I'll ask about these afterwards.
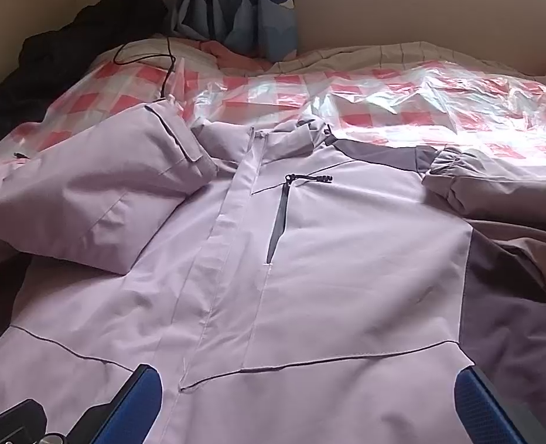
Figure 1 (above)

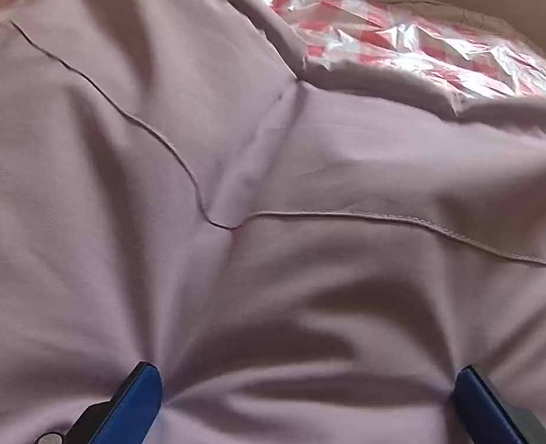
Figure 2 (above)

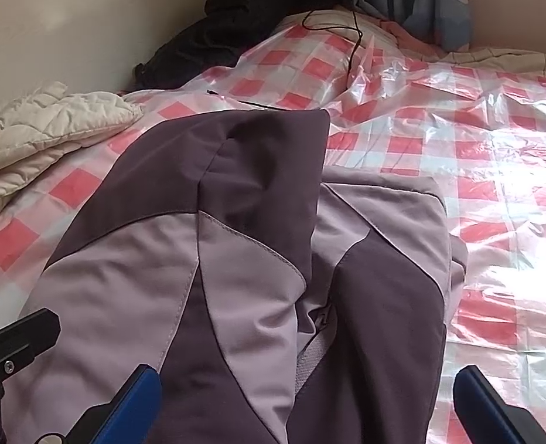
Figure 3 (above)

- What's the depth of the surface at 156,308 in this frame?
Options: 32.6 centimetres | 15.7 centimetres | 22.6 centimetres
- 15.7 centimetres
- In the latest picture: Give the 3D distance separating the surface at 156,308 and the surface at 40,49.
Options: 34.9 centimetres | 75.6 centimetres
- 75.6 centimetres
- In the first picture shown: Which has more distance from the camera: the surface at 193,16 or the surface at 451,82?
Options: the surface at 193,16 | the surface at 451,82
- the surface at 193,16
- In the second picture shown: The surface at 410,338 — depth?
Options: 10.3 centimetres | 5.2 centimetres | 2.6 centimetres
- 10.3 centimetres
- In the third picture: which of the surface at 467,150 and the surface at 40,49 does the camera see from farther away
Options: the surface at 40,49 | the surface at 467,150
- the surface at 40,49
